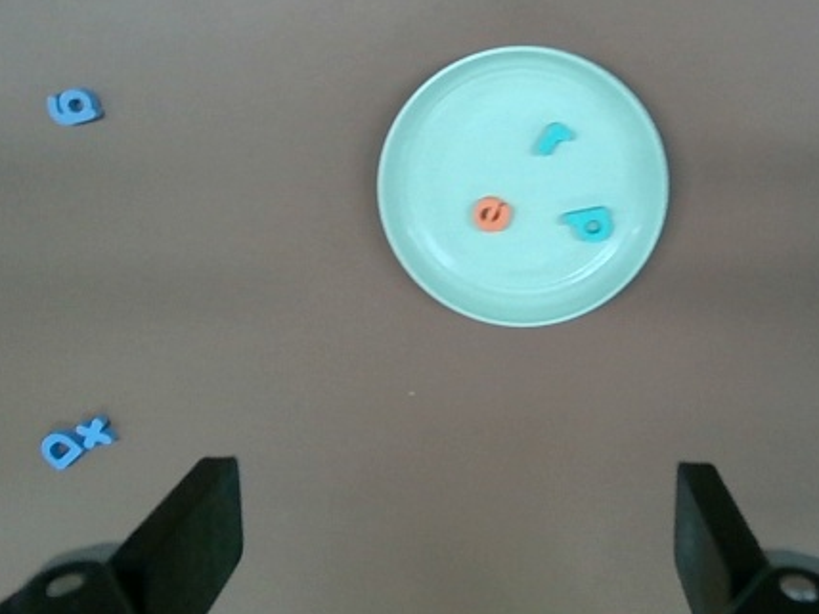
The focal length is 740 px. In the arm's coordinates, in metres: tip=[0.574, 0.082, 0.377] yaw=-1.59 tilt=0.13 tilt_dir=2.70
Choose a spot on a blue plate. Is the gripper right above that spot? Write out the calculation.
Blue plate: at (523, 159)
Spot straight below the gripper: (522, 168)
Offset right in the image ≈ 0.001 m
Offset up in the image ≈ 0.006 m
Image right, in the arm's axes = (cos(yaw), sin(yaw)) = (cos(-1.59), sin(-1.59)) = (-0.019, -1.000)
Image up, in the arm's axes = (-sin(yaw), cos(yaw)) = (1.000, -0.019)
Move = offset right × image right + offset up × image up = 0.001 × (-0.019, -1.000) + 0.006 × (1.000, -0.019) = (0.006, -0.001) m
Goal = tip + move = (0.574, 0.082) + (0.006, -0.001) = (0.580, 0.081) m
Length of the move = √(0.006² + (-0.001)²) = 0.006 m
Lined up (within 0.02 m)? 0.006 < 0.02, so yes
